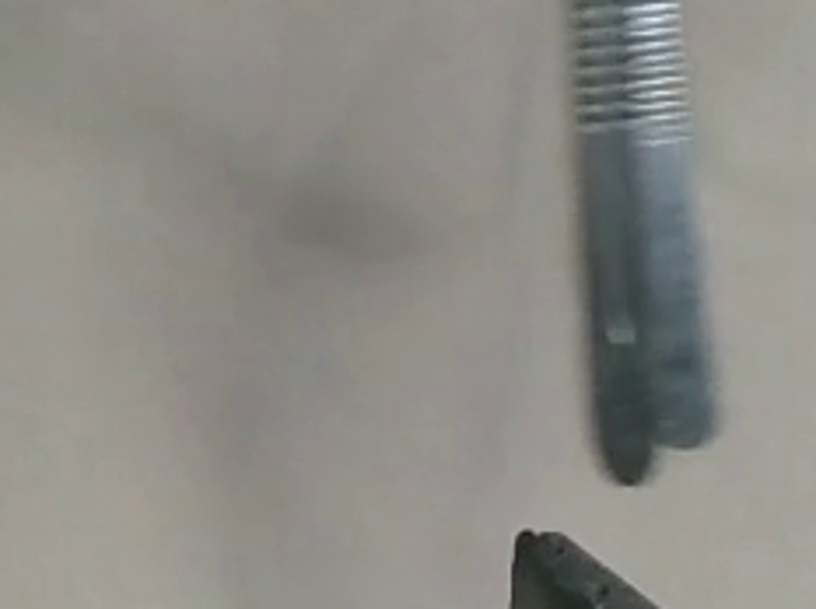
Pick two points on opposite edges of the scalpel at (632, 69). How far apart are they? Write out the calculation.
Real span ≈ 1.7 cm
Edge pixels: (574, 74), (686, 65)
Span in the image = √((686 - 574)² + (74 - 65)²) = 112 px
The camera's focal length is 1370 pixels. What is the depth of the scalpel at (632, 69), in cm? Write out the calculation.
Depth = focal length × real span / span in the image = 1370 × 1.7 / 112 = 20.8 cm
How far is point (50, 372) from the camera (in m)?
0.234
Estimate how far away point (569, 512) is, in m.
0.248
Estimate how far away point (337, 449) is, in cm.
24.2
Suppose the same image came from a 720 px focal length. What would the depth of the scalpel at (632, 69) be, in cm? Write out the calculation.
Depth = focal length × real span / span in the image = 720 × 1.7 / 112 = 10.9 cm
